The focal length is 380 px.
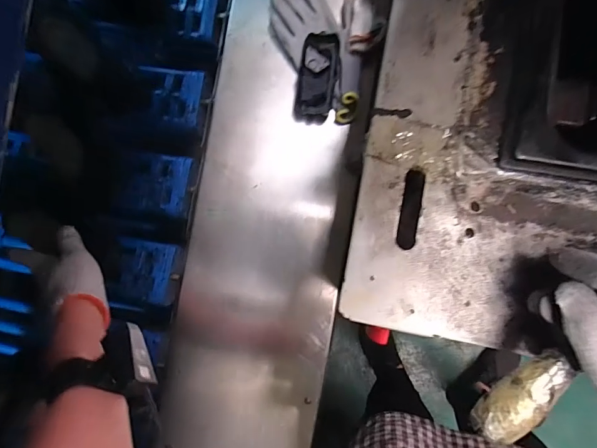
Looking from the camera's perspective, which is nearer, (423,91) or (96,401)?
(96,401)

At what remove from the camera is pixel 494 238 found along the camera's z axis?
1.180 ft

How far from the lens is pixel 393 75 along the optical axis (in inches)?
14.99

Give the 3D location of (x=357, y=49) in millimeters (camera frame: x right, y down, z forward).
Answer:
(82, -243, 530)

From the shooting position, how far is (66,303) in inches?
16.76

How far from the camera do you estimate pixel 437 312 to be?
364mm

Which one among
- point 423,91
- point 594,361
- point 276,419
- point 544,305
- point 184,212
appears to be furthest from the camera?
point 184,212

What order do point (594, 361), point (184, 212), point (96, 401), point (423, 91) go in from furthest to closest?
point (184, 212)
point (423, 91)
point (96, 401)
point (594, 361)

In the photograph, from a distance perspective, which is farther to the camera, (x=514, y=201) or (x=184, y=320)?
(x=184, y=320)

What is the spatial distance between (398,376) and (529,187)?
0.813m

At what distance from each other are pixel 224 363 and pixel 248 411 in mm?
77

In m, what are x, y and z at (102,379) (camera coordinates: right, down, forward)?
(-0.183, 0.145, 0.355)

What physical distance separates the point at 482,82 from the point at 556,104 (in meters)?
0.103

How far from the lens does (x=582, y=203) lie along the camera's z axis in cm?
35.1

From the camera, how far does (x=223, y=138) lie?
0.563 m

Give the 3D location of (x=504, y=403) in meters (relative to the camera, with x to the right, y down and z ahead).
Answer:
(0.156, 0.136, 0.289)

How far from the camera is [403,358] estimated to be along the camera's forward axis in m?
1.214

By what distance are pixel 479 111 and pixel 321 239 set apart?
0.262 meters

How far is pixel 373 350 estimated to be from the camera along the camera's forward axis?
1123 millimetres

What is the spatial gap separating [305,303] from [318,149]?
0.220 metres

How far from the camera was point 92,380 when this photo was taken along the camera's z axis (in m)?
0.354

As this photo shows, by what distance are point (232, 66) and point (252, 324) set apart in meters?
0.378
